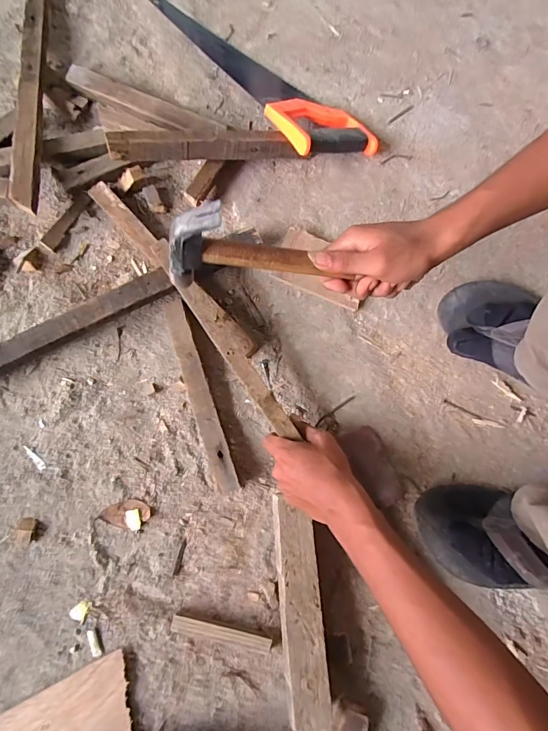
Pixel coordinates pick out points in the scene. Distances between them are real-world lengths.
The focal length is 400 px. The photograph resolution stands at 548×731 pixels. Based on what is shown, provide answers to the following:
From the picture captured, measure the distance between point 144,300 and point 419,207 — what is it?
41.5 centimetres

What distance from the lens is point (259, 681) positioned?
45.7 cm

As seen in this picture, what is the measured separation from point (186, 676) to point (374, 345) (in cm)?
46.5

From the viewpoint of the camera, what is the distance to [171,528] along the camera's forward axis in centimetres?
51.0

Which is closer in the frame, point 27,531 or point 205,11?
point 27,531

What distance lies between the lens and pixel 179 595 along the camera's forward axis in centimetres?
48.8

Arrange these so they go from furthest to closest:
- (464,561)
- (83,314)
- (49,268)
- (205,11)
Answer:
1. (205,11)
2. (49,268)
3. (83,314)
4. (464,561)

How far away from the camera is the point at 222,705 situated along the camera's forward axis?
456mm

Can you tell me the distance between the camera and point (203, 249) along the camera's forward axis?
1.150 feet

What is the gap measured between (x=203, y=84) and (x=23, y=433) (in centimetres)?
58.0

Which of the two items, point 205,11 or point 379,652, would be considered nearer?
point 379,652

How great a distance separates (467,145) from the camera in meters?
0.600

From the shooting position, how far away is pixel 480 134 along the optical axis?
1.980ft

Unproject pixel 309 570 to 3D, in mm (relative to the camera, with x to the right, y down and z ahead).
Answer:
(41, 239, 462)

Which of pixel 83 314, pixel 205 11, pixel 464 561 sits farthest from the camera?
pixel 205 11

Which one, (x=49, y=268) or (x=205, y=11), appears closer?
(x=49, y=268)

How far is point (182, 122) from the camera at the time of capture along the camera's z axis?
58.1 centimetres

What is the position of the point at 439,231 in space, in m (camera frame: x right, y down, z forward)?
(0.150, -0.121, 0.358)

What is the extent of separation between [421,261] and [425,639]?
309 millimetres

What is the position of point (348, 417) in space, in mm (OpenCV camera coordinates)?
(97, 69, 519)

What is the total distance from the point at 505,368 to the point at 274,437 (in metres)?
0.299

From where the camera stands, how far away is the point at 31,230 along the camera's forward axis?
581mm

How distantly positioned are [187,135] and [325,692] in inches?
26.67
